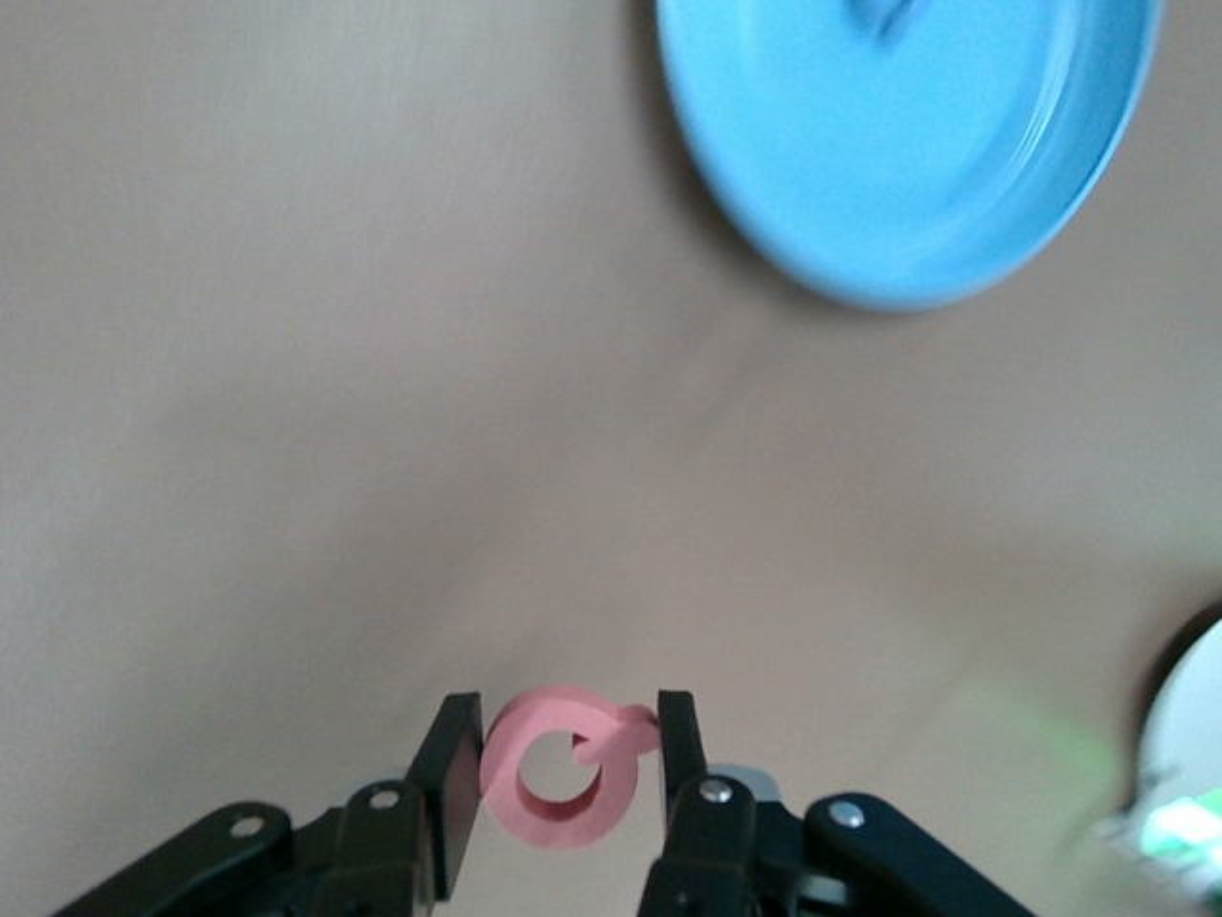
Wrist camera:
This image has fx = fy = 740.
Would pulling the blue plate located at [917, 172] to the left bring it closer to the centre of the photo?
Answer: yes
Suppose I mirror this picture across its horizontal axis. Would the blue plate located at [917, 172] then appear on the left or right?
Answer: right
